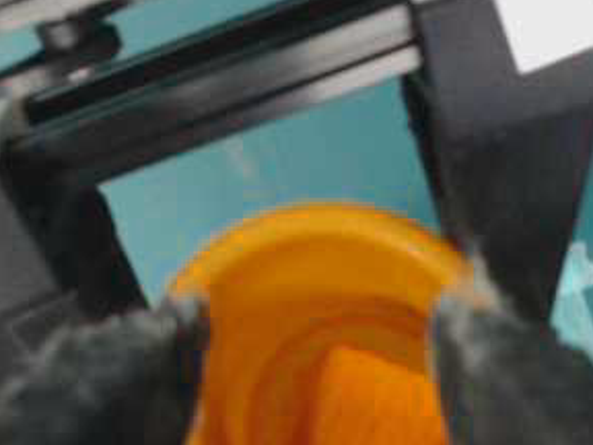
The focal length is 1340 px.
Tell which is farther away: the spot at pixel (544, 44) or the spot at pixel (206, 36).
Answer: the spot at pixel (206, 36)
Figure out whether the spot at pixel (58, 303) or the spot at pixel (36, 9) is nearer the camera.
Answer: the spot at pixel (36, 9)
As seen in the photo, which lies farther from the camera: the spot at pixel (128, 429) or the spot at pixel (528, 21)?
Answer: the spot at pixel (528, 21)
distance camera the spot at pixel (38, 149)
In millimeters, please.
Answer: 228 mm
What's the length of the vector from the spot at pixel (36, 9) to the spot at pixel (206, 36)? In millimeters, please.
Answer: 49 mm
